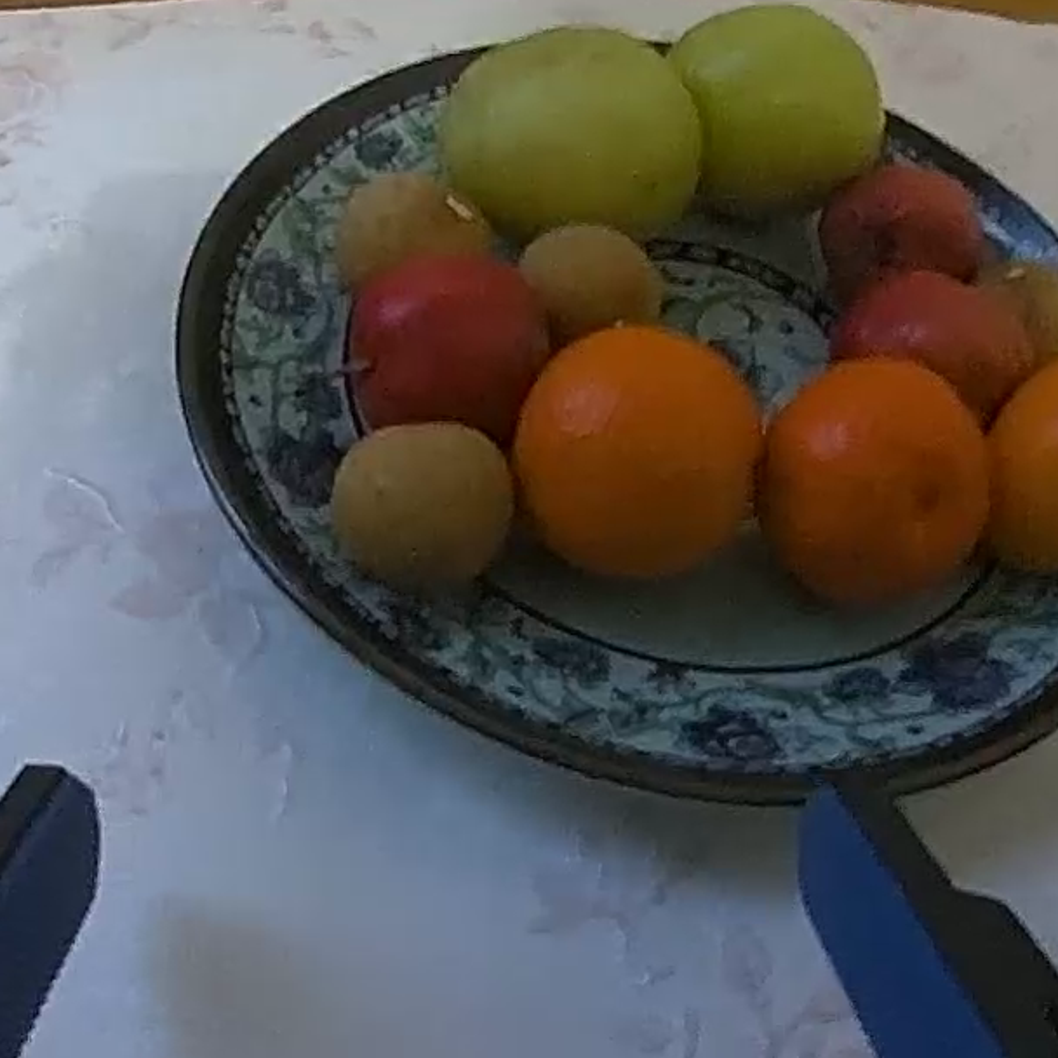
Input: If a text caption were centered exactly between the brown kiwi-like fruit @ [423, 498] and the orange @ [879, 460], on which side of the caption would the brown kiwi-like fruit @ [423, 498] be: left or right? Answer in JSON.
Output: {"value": "left"}
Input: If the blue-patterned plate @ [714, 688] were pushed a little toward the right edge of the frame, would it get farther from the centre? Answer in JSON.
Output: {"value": "yes"}
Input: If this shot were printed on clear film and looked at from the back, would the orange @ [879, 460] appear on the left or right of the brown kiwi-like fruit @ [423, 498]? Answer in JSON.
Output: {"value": "left"}
